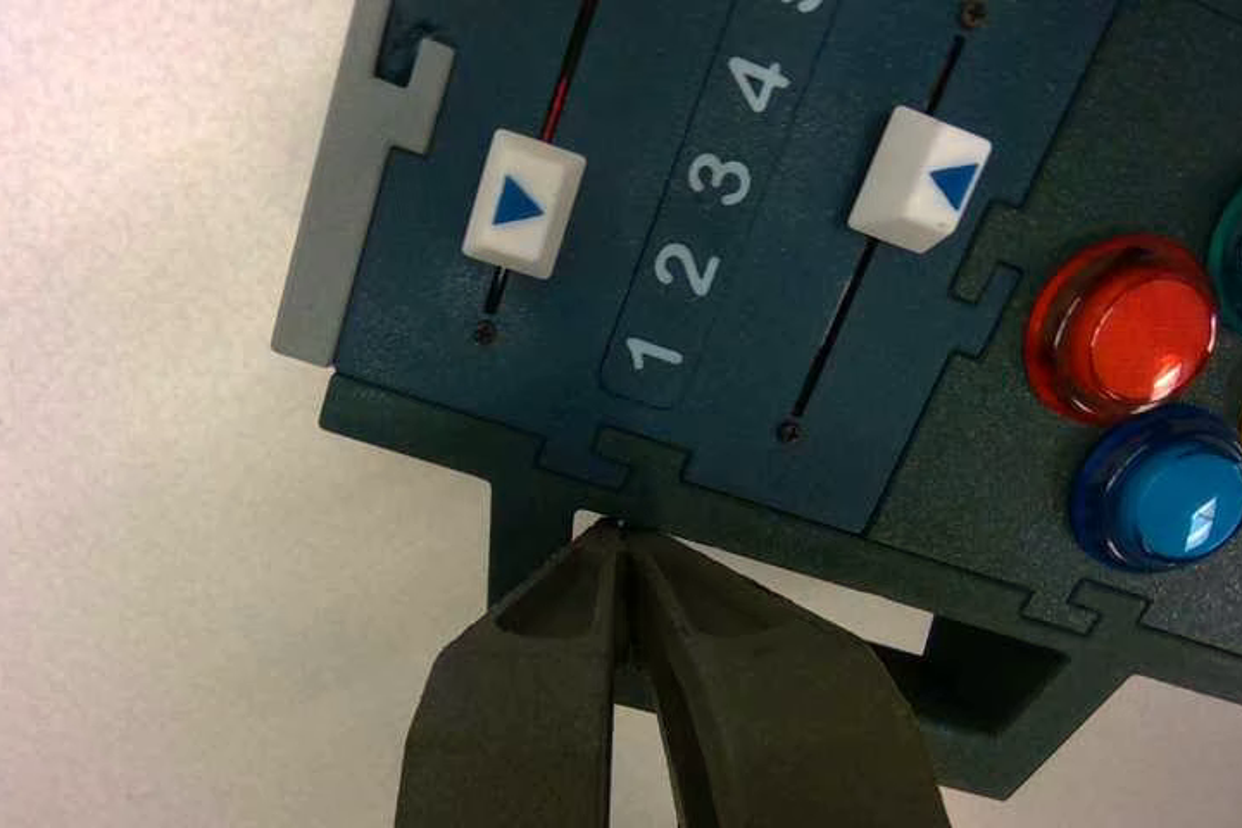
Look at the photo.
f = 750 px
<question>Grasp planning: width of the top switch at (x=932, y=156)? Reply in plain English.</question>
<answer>The top switch at (x=932, y=156): about 1.5 centimeters.</answer>
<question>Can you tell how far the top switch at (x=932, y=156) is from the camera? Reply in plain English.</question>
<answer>About 10.6 centimeters from the camera.</answer>
